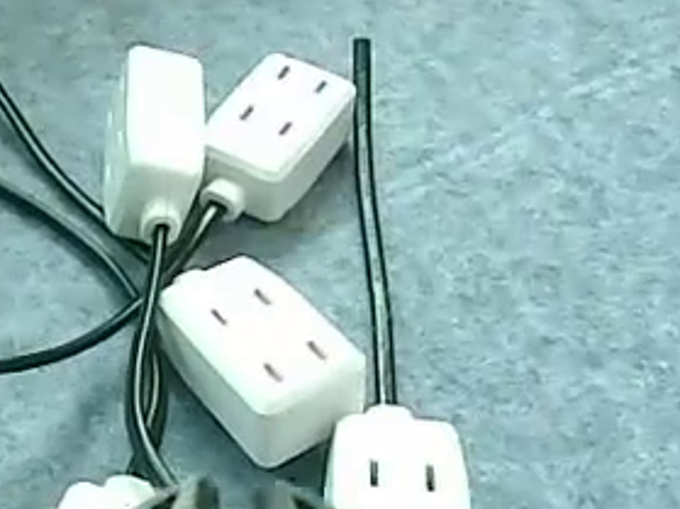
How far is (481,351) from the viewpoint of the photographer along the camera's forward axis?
29.7 cm

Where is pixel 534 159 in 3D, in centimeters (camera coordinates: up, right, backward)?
(3.1, 6.3, -36.1)

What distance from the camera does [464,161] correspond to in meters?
0.355

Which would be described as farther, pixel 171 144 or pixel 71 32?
pixel 71 32

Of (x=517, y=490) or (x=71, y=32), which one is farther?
(x=71, y=32)

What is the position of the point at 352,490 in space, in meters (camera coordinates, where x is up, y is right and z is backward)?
(-0.048, 0.002, -0.222)

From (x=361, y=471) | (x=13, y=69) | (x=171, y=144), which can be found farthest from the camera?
(x=13, y=69)

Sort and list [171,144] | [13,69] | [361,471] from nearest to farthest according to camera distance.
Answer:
[361,471] < [171,144] < [13,69]

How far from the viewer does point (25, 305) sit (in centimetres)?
28.7

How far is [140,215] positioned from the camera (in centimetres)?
29.4

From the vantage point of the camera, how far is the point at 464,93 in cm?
38.1

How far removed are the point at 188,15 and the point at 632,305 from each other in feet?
0.611

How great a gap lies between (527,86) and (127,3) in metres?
0.145

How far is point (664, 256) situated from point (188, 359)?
0.510 ft

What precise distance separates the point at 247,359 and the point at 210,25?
0.581ft

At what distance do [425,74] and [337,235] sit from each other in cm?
9.1

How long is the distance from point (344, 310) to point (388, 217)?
4.2cm

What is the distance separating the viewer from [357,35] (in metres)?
0.398

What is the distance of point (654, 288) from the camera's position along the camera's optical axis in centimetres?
32.4

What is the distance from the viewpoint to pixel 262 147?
308mm

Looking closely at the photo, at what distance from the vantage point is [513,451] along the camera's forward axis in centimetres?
27.4

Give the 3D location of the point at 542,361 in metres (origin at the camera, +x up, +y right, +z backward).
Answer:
(-0.029, 0.055, -0.298)
